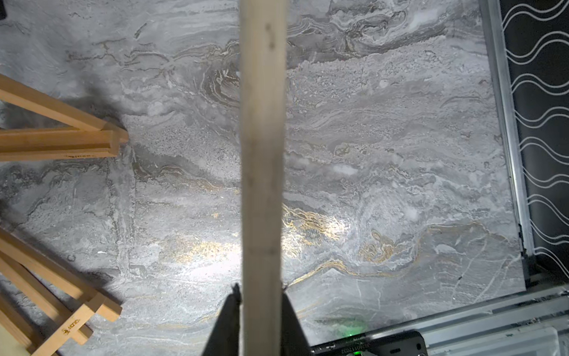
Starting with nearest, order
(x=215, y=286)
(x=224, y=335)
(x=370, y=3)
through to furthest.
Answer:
1. (x=224, y=335)
2. (x=370, y=3)
3. (x=215, y=286)

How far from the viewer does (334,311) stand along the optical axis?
0.40m

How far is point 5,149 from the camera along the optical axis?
270mm

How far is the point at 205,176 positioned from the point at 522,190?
0.44m

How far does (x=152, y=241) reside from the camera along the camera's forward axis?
0.36 metres

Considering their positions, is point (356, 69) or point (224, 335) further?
point (356, 69)

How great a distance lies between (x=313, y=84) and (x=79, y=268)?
1.411ft

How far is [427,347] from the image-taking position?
0.42m

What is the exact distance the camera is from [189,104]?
0.33 m

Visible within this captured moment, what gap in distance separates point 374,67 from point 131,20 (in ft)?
1.04

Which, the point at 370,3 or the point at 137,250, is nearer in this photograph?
the point at 370,3

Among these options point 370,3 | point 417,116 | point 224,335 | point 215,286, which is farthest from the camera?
point 215,286

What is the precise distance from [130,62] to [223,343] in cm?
35.4

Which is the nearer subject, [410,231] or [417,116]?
[417,116]

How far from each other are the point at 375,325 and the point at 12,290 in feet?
1.87

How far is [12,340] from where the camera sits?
1.243ft

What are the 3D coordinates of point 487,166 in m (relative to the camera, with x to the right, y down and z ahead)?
(0.273, -0.016, 0.372)

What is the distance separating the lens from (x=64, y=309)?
372 millimetres

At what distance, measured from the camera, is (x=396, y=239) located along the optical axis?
1.264ft

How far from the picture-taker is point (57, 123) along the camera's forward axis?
0.32m

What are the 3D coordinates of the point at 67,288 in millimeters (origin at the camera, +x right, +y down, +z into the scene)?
(-319, 151, 346)

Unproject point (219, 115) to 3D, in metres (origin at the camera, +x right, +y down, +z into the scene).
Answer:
(-0.089, -0.079, 0.331)

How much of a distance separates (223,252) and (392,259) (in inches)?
9.77
